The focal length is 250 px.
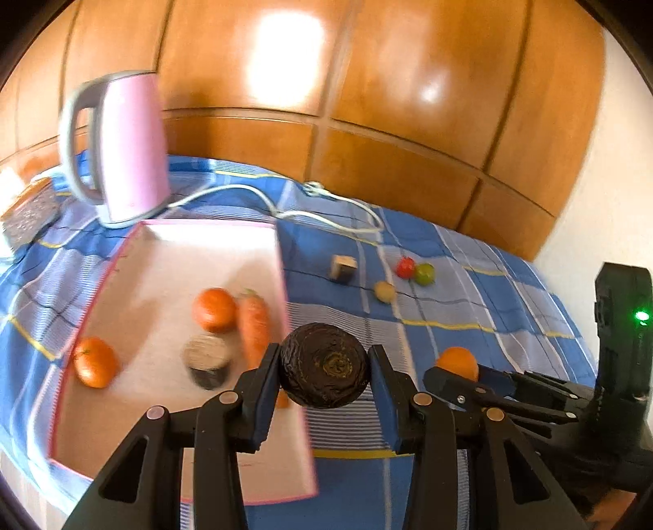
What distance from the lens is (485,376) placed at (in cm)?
15.3

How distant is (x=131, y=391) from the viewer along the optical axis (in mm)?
141

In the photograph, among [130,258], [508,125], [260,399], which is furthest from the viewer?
[508,125]

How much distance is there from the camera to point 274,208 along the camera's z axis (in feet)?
1.35

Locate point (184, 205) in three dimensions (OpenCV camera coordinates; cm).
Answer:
(-23.3, -13.0, 35.7)

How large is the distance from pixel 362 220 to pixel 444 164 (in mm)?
258

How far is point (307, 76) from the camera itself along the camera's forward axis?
0.35m

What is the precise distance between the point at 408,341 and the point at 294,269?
16.0cm

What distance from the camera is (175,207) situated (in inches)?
13.69

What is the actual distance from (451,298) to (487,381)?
20.7cm

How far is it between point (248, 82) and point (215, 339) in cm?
46.9

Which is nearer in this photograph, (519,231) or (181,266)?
(181,266)

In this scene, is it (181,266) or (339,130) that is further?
(339,130)

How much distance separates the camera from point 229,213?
1.128 ft

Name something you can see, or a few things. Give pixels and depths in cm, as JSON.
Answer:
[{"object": "dark wrinkled fruit", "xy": [325, 365], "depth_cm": 10.4}, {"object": "pink tray", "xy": [123, 261], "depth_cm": 21.6}]

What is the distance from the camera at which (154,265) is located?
0.25 meters

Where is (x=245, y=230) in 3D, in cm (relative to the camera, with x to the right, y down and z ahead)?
(-10.0, -6.7, 30.3)

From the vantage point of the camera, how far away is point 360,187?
1.672ft
